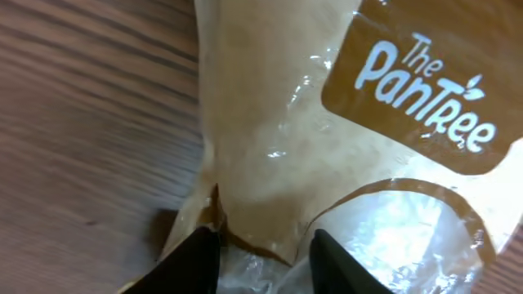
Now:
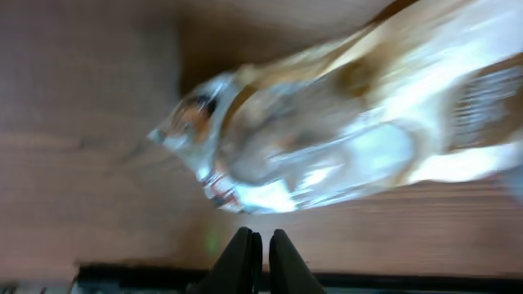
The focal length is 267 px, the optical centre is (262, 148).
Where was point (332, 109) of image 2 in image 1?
out of view
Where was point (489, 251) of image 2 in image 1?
out of view
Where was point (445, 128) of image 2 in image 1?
out of view
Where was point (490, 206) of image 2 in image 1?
out of view
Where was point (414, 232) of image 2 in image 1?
out of view
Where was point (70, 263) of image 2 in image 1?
out of view
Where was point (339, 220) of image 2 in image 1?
out of view
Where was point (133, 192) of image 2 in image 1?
out of view
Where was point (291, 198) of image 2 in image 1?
out of view
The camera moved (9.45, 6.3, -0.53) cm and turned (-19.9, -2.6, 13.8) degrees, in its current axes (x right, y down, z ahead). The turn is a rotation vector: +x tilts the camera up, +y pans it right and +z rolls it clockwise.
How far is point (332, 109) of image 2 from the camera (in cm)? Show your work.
Same point in image 1: out of view, so can't triangulate
Estimated depth ≈ 14.4 cm
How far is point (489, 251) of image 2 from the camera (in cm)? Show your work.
Same point in image 1: out of view, so can't triangulate
Estimated depth ≈ 32.9 cm
